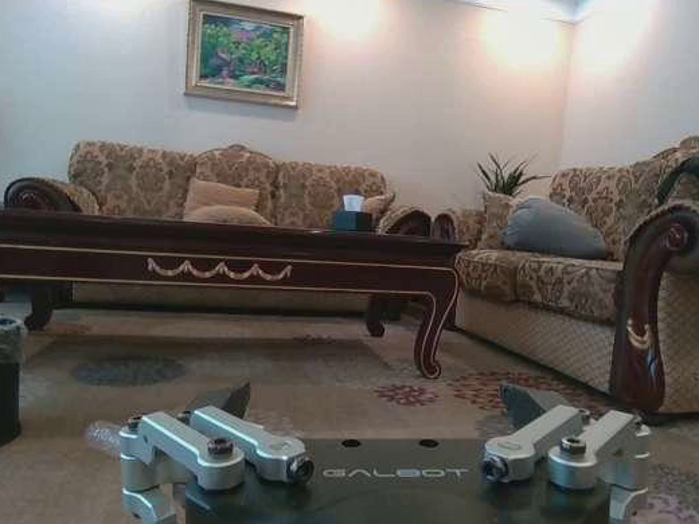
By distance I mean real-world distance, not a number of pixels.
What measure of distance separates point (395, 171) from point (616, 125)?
5.308 feet

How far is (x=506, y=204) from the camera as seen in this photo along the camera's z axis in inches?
110.78

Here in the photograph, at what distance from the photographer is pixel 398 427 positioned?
4.675 ft

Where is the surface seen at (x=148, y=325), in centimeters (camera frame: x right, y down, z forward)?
(-95.8, 30.6, 250.3)

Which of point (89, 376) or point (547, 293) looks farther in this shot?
point (547, 293)

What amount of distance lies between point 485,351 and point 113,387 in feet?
5.201

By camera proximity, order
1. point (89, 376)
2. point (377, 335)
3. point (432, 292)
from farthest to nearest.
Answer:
point (377, 335) → point (432, 292) → point (89, 376)

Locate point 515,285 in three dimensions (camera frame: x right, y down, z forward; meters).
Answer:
(0.699, 0.100, 2.217)

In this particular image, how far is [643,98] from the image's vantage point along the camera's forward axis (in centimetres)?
354.5

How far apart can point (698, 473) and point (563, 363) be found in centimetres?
73.2

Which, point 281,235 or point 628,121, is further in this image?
point 628,121

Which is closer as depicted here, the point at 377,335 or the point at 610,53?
the point at 377,335

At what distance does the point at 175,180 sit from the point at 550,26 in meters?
3.216

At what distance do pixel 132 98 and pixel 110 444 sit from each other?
9.987ft

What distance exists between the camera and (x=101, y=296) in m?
2.768

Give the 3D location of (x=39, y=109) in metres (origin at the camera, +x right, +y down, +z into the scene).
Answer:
(-2.038, -1.004, 3.464)

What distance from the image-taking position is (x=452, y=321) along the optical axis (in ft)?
9.328

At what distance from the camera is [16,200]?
8.704ft

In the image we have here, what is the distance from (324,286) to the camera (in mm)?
1807

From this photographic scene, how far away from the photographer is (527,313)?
217.8cm

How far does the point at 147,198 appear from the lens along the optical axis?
131.88 inches

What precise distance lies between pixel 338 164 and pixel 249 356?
2221 millimetres

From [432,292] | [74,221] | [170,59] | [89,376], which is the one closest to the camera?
[74,221]
